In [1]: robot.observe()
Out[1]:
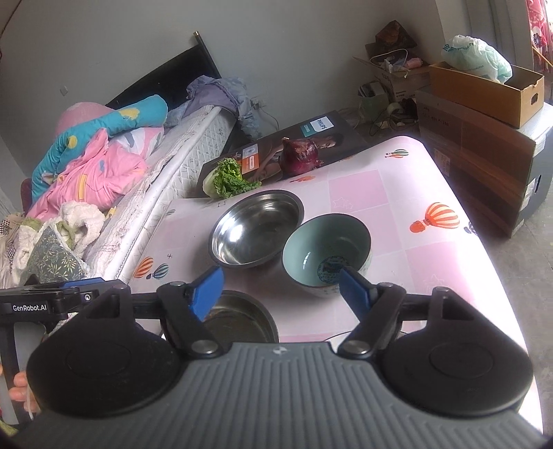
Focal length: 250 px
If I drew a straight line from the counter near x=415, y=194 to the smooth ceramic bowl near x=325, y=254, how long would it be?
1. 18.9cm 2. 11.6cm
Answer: 1.
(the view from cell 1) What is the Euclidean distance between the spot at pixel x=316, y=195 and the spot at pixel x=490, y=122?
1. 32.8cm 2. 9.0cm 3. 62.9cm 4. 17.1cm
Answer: 3.
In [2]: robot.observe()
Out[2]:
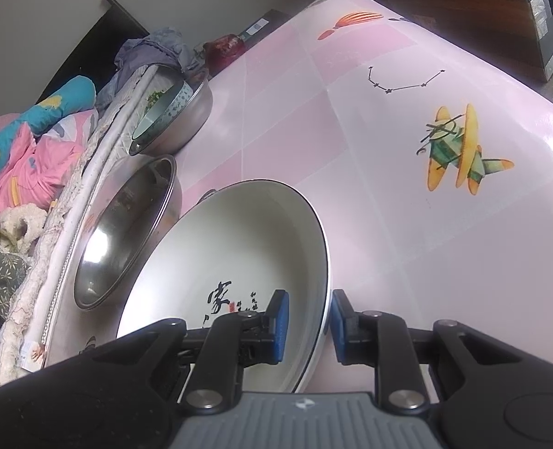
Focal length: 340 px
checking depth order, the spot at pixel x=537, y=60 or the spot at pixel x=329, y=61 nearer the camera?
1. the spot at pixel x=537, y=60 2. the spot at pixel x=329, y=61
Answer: 2.
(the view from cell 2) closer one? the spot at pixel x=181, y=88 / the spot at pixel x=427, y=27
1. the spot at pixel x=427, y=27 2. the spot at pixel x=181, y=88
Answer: 2.
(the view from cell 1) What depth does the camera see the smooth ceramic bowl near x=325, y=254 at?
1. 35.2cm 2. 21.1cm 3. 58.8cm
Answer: 1.
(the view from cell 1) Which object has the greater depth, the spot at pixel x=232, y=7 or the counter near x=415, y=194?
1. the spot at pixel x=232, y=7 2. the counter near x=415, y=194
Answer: 1.
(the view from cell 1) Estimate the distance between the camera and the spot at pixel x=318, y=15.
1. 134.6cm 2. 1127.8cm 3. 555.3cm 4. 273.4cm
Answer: 1.
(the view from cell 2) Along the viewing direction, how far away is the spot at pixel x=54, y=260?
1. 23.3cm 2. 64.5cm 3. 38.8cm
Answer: 2.
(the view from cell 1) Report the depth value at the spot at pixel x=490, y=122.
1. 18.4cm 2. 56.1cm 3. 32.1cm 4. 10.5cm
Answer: 2.
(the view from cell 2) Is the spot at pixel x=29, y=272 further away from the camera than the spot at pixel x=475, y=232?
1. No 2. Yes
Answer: 2.
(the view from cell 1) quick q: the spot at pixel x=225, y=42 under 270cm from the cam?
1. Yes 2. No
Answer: 1.
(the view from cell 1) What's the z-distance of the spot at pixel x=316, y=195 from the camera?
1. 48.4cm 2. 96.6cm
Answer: 1.
